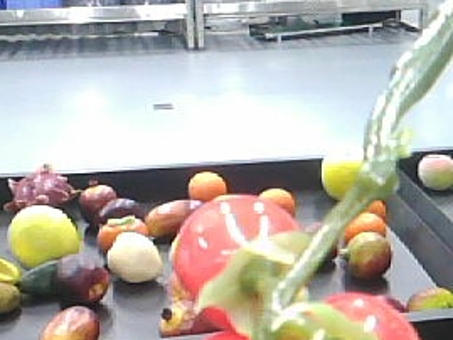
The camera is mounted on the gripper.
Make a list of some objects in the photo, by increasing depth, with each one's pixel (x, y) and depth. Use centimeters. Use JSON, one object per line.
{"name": "orange fruit", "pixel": [367, 221], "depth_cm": 139.2}
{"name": "red dragon fruit", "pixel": [46, 187], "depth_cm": 150.5}
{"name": "orange fruit", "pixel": [202, 185], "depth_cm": 161.5}

